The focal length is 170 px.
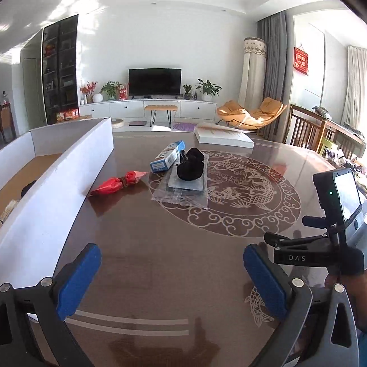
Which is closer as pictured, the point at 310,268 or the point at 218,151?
the point at 310,268

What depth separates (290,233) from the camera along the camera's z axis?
0.858 ft

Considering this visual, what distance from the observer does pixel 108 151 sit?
443 millimetres

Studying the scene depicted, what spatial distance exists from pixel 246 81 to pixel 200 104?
92.8 cm

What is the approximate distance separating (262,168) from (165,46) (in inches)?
117.16

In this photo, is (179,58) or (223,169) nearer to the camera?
(223,169)

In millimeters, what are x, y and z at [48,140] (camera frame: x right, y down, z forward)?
(-425, -147, 421)

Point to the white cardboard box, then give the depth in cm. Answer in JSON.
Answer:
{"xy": [42, 192], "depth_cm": 15.6}

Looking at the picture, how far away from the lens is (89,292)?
15.3cm

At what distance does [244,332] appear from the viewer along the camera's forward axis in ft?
0.426

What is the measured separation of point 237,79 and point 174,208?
10.369ft

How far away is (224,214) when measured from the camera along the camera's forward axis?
0.962ft

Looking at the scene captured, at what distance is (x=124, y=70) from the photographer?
2.432 metres

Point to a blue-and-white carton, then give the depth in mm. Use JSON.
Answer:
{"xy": [166, 156], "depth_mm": 382}

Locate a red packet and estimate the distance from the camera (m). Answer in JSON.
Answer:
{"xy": [118, 185], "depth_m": 0.314}

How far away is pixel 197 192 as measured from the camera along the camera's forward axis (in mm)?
327

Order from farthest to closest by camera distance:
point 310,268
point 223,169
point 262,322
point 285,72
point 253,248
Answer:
point 285,72, point 223,169, point 310,268, point 262,322, point 253,248

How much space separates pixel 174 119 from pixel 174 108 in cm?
33.1

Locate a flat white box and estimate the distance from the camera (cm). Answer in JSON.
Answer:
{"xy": [223, 137], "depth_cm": 59.0}

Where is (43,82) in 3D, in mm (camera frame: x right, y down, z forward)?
(-2594, -2027, 2090)

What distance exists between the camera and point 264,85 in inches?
92.91
